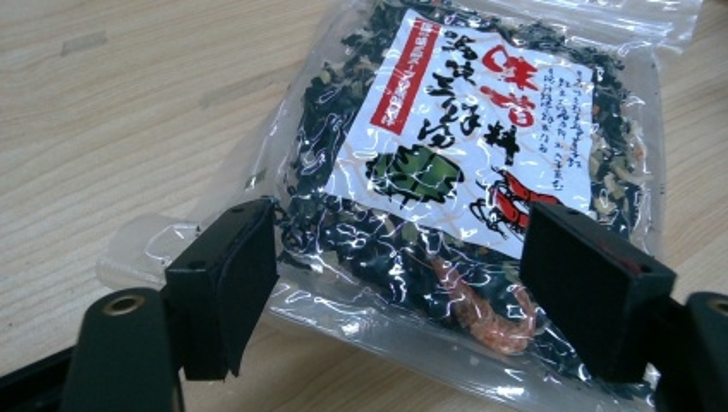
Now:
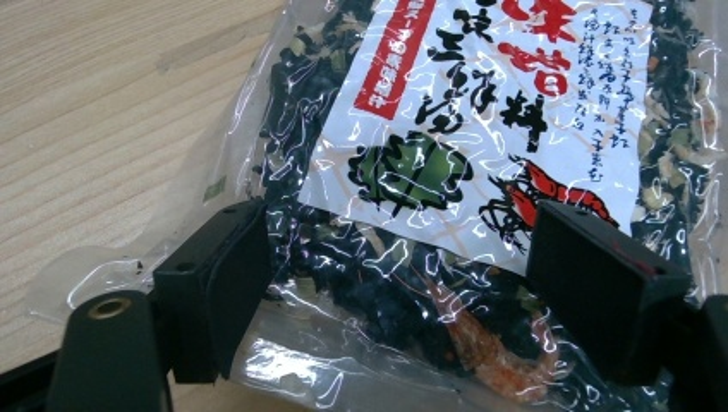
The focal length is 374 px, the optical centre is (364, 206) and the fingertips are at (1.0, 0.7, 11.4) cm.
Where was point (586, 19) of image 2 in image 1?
[545, 75]
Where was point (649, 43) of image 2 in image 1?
[592, 95]
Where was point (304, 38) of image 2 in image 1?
[330, 71]
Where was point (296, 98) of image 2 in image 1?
[325, 113]
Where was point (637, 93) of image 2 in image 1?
[586, 129]
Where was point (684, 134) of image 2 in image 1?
[621, 161]
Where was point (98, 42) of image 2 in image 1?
[154, 82]
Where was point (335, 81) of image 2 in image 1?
[356, 103]
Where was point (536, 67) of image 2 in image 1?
[509, 106]
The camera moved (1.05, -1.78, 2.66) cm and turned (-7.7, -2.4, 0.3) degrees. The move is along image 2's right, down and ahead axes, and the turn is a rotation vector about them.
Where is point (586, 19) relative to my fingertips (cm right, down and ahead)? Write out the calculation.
Same point in image 1: (545, 75)
Lens distortion: small, but the shift is too small to rely on once the turn is undone
Depth by eye ≈ 13.8 cm
Right of the camera = (x - centre x) × depth / focal length = (586 - 364) × 13.8 / 374 = 8.2 cm
Down from the camera = (y - centre y) × depth / focal length = (19 - 206) × 13.8 / 374 = -6.9 cm
From the fingertips = (right, down, depth) - fingertips = (8.2, -6.9, 13.8) - (1.0, 0.7, 11.4) = (7.2, -7.6, 2.4) cm
Would the fingertips close on that exact spot? no
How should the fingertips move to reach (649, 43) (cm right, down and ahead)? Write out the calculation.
Same point in image 1: (592, 95)
Lens distortion: small, but the shift is too small to rely on once the turn is undone
Depth by eye ≈ 13.6 cm
Right of the camera ≈ 10.5 cm
Down from the camera ≈ -6.0 cm
From the fingertips = (right, down, depth) - fingertips = (10.5, -6.0, 13.6) - (1.0, 0.7, 11.4) = (9.5, -6.7, 2.2) cm
Would the fingertips close on that exact spot? no
